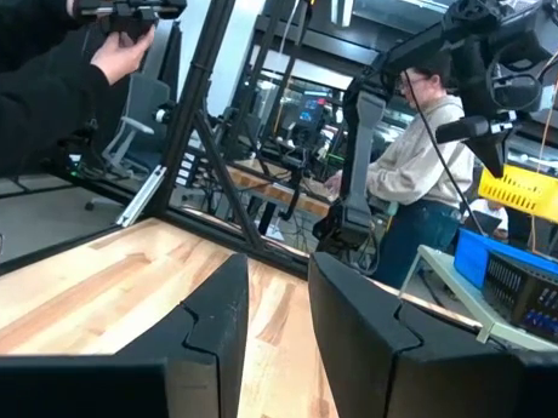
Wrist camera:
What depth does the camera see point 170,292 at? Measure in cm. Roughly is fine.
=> 53 centimeters.
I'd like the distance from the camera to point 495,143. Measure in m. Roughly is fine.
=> 0.60 meters.
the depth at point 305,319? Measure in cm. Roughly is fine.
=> 61 centimeters.
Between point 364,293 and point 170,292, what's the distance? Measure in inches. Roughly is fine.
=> 19 inches.
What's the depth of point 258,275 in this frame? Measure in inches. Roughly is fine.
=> 28 inches.
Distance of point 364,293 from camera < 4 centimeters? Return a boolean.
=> False
